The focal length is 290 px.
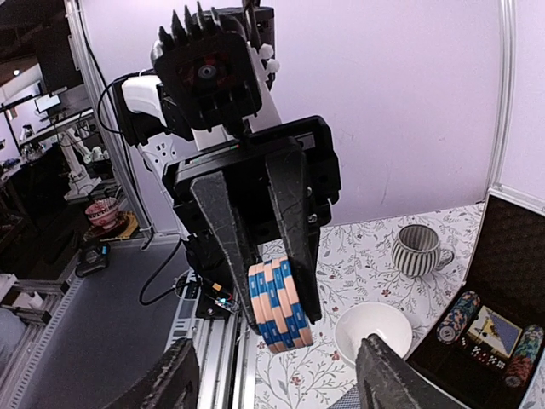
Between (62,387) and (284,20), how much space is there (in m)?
0.877

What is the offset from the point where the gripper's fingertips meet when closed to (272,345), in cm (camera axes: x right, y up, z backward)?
(-0.2, -0.2, -0.8)

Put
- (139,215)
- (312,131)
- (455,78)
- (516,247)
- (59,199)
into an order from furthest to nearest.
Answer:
(59,199)
(139,215)
(455,78)
(516,247)
(312,131)

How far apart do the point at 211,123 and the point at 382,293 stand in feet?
1.633

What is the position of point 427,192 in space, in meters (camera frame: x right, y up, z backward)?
(0.426, 0.030, -0.731)

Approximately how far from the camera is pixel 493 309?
1.247 ft

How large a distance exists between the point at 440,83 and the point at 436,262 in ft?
1.368

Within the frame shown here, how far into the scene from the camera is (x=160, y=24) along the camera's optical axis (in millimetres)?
512

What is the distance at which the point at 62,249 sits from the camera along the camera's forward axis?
7.670ft

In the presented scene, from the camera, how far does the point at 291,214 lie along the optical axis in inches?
5.13

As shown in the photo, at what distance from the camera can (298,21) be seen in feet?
1.713

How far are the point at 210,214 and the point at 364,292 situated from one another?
0.465 meters

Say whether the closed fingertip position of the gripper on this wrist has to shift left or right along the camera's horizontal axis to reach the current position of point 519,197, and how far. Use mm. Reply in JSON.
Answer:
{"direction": "right", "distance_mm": 336}

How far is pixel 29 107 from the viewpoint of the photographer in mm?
2188

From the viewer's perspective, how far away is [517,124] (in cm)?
54.8

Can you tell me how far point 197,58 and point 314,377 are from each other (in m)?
0.451

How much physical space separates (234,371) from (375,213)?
54.7 centimetres

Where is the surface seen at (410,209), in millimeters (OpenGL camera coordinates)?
(385, -18, -761)

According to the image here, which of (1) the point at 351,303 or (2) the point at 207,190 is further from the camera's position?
(1) the point at 351,303

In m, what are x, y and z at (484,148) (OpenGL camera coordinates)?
(0.584, 0.150, -0.652)

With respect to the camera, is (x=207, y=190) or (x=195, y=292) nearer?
(x=207, y=190)

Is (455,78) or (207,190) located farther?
(455,78)

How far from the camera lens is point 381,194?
74.0 cm

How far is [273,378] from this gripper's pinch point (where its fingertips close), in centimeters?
38.3

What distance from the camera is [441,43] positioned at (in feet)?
1.712

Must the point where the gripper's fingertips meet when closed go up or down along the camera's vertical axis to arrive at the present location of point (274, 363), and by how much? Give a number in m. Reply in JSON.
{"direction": "down", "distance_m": 0.211}

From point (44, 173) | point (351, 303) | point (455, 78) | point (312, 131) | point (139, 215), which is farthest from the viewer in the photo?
point (44, 173)
